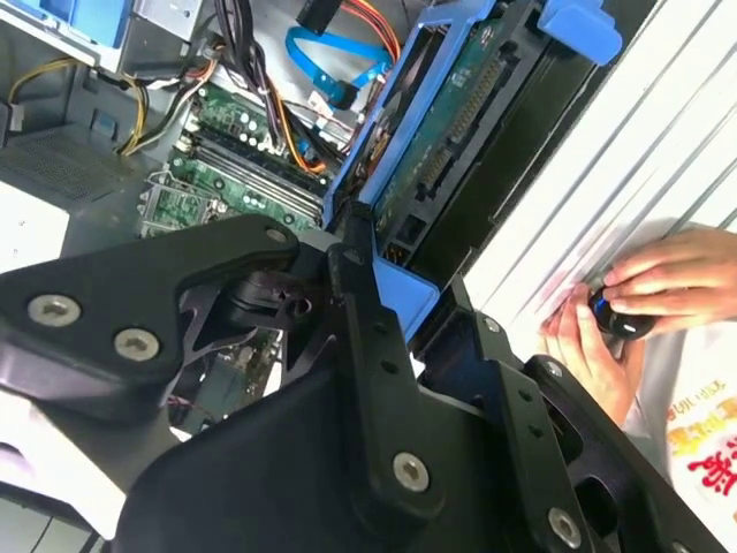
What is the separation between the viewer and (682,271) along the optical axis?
42.2 cm

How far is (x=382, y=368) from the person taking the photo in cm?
8.1

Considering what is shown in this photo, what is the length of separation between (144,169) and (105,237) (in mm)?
73

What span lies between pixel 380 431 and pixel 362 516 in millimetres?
12

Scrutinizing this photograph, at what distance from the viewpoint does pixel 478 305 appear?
51.8 centimetres

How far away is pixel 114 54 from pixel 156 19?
34 mm

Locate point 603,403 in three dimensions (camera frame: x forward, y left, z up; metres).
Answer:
(0.489, -0.256, -0.139)

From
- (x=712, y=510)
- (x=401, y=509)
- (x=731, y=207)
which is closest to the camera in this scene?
(x=401, y=509)

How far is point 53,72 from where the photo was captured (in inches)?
15.13

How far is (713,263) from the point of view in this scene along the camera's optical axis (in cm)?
41.9

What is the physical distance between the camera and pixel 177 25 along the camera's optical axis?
259mm

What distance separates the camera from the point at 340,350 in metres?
0.09

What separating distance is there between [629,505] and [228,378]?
438 mm

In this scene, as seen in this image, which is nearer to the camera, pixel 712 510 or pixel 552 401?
pixel 552 401

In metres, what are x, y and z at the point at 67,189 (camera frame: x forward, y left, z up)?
(0.336, 0.222, 0.063)

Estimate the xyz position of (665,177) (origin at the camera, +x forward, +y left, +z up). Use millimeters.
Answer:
(448, -296, 96)

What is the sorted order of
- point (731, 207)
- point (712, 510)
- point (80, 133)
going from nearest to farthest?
1. point (80, 133)
2. point (731, 207)
3. point (712, 510)

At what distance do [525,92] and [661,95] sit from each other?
400 millimetres

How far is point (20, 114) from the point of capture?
355 millimetres

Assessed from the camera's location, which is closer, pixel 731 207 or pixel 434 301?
pixel 434 301

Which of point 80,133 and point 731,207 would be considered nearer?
point 80,133

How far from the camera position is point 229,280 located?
0.325 ft

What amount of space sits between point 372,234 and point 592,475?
0.08 metres
